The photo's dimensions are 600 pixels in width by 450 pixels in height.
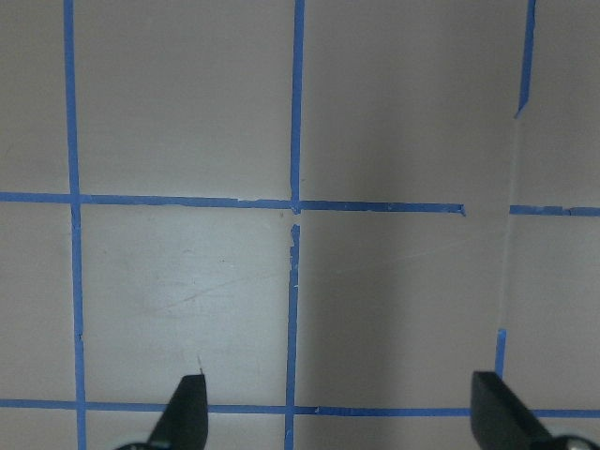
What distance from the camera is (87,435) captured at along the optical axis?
1.654 feet

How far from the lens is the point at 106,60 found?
0.452m

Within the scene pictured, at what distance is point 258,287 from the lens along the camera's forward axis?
0.485 meters

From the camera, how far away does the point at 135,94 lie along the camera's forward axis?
1.500 feet

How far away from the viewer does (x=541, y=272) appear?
0.486 metres

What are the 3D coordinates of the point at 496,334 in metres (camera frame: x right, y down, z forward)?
(0.220, 0.126, 0.495)

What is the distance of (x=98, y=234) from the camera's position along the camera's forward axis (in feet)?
1.559

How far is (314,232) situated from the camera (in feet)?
1.568

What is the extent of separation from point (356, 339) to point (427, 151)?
22.4 centimetres

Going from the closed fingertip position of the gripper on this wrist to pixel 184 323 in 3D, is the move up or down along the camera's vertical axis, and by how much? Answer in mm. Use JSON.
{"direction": "down", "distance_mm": 54}

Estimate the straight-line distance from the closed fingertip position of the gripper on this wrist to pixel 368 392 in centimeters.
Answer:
37.3

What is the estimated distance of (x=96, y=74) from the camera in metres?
0.454

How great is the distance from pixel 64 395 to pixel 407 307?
40.6 centimetres

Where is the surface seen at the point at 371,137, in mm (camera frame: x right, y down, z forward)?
(73, -93, 466)

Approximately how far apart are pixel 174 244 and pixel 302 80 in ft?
0.737

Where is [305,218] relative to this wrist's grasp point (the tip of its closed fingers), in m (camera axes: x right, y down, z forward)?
(-0.011, -0.064, 0.316)

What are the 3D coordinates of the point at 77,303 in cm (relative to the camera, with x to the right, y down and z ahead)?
(-25.4, 8.8, 48.4)

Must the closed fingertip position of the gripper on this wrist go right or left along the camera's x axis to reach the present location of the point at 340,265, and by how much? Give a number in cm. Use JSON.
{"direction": "right", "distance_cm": 2.9}

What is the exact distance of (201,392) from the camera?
0.454 ft

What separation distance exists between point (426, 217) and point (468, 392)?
21.2 cm

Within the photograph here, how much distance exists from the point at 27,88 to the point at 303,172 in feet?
0.995

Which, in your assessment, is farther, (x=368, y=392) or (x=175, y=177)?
(x=368, y=392)

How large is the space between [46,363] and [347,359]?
343mm

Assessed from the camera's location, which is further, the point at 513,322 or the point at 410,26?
the point at 513,322
